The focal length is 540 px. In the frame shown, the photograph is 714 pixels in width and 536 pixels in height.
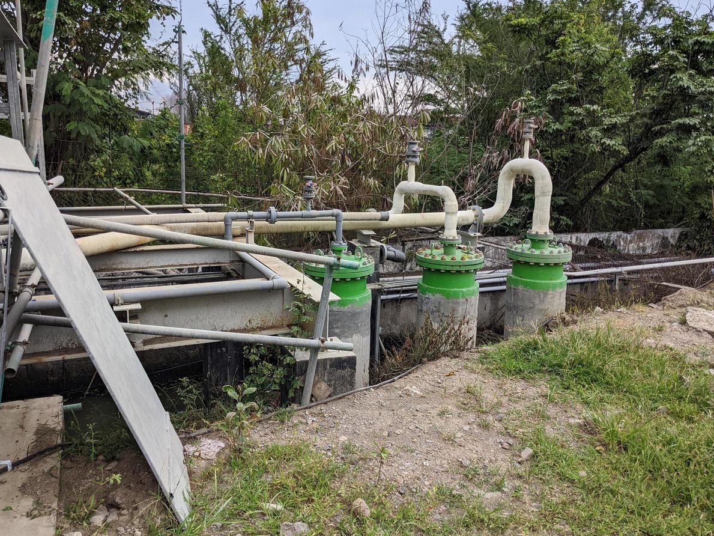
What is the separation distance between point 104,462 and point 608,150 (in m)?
10.2

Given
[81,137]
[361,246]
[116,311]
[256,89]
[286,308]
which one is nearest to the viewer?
[116,311]

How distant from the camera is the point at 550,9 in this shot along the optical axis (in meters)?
10.4

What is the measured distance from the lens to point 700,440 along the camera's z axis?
3.24 m

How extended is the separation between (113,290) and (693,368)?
4423 millimetres

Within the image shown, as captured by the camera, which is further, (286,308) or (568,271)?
(568,271)

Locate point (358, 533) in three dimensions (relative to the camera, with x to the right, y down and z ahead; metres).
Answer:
(0.01, 1.17, 2.41)

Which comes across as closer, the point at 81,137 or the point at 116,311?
the point at 116,311

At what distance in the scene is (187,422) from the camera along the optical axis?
3.31 m

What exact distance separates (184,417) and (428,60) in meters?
7.77

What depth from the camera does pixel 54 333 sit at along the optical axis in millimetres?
3052

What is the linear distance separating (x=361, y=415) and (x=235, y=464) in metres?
1.05

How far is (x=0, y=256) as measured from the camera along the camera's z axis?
2.93 m

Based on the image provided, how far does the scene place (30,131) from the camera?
3205 millimetres

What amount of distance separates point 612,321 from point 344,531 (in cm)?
430

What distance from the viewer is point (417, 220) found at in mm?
6260

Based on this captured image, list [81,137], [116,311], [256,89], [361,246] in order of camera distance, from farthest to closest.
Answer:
1. [256,89]
2. [81,137]
3. [361,246]
4. [116,311]

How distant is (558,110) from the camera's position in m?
10.7

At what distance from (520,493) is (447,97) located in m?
8.41

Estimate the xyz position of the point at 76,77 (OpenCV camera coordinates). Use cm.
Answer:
(-413, -280, 791)

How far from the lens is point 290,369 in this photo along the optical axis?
3691 mm

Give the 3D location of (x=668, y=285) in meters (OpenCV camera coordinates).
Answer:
(4.51, 0.26, 7.86)

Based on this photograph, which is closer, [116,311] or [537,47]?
[116,311]
